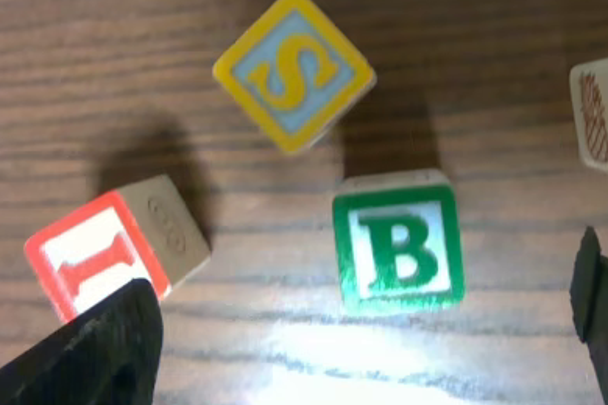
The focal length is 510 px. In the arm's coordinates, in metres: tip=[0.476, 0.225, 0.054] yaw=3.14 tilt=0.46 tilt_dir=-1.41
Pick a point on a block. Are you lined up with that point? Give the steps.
Block: at (292, 70)
Going straight down, the gripper lands at: (363, 278)
Error right in the picture ≈ -0.018 m
Error up in the picture ≈ 0.050 m
Picture right, in the arm's axes = (cos(yaw), sin(yaw)) = (cos(3.14), sin(3.14)) = (-1.000, 0.002)
Picture up, in the arm's axes = (-sin(yaw), cos(yaw)) = (-0.002, -1.000)
Move = error right × picture right + error up × picture up = -0.018 × (-1.000, 0.002) + 0.050 × (-0.002, -1.000) = (0.018, -0.050) m
New position = tip + move = (0.476, 0.225) + (0.018, -0.050) = (0.494, 0.175) m
Distance to move = √(0.018² + (-0.050)²) = 0.053 m
Lined up (within 0.02 m)? 0.053 ≥ 0.02, so no
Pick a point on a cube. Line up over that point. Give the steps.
Cube: at (396, 228)
Going straight down, the gripper lands at: (363, 278)
Error right in the picture ≈ 0.007 m
Error up in the picture ≈ 0.012 m
Picture right, in the arm's axes = (cos(yaw), sin(yaw)) = (cos(3.14), sin(3.14)) = (-1.000, 0.002)
Picture up, in the arm's axes = (-sin(yaw), cos(yaw)) = (-0.002, -1.000)
Move = error right × picture right + error up × picture up = 0.007 × (-1.000, 0.002) + 0.012 × (-0.002, -1.000) = (-0.007, -0.012) m
New position = tip + move = (0.476, 0.225) + (-0.007, -0.012) = (0.469, 0.213) m
Distance to move = √((-0.007)² + (-0.012)²) = 0.014 m
Lined up before moving (within 0.02 m)? 0.014 < 0.02, so yes
